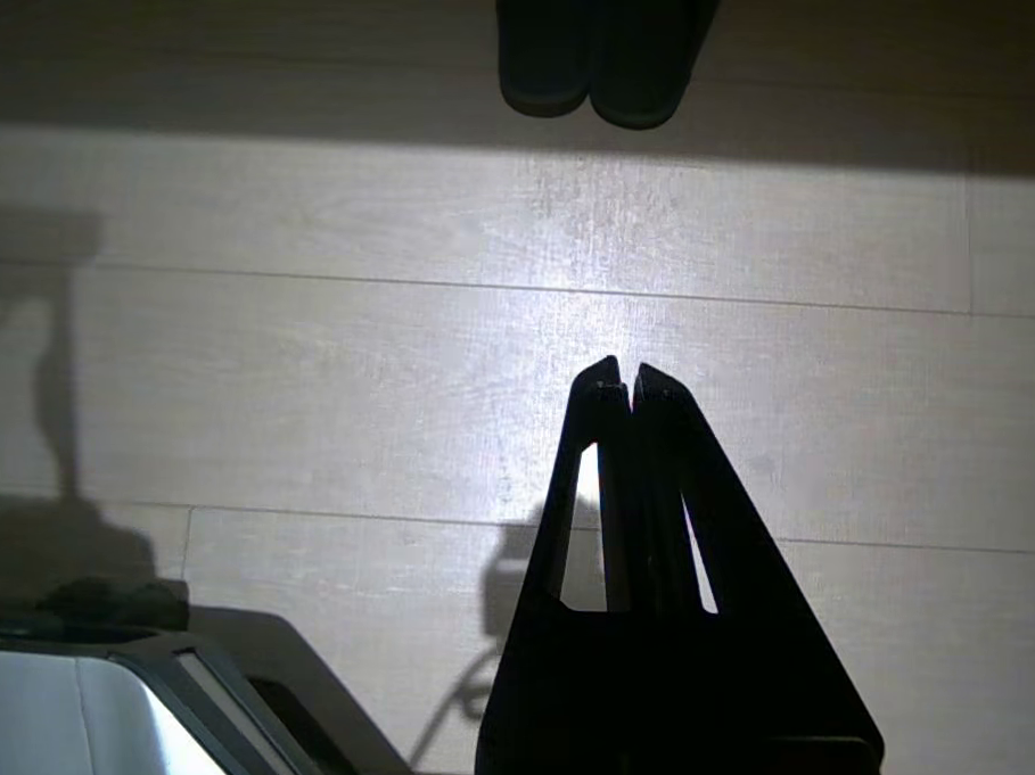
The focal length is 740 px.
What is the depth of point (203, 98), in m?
0.629
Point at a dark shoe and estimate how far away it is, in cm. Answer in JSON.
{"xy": [536, 98], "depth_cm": 61.1}
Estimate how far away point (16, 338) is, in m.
0.605
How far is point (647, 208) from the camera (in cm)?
62.0
